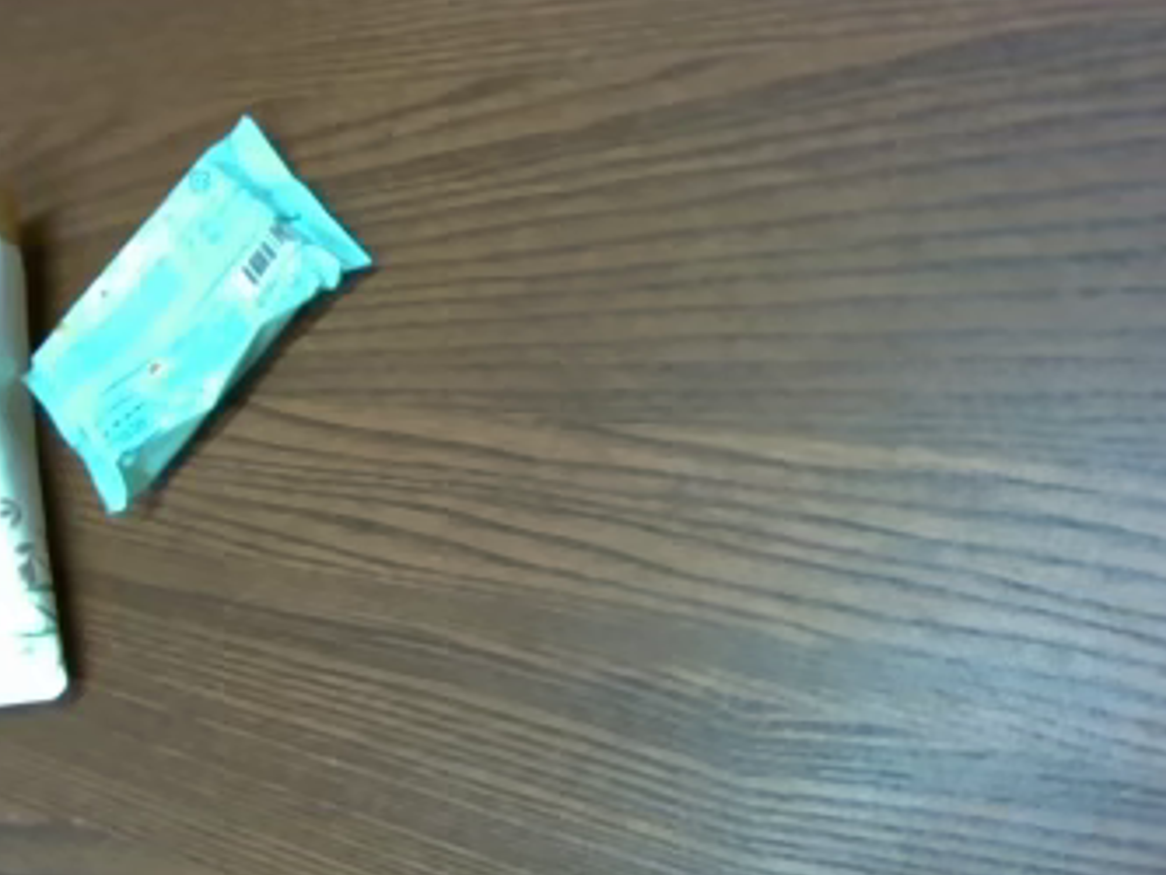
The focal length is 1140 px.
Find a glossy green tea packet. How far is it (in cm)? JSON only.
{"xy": [243, 246], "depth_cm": 40.1}
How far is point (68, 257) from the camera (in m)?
0.48
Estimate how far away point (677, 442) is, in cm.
32.9
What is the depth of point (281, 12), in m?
0.45
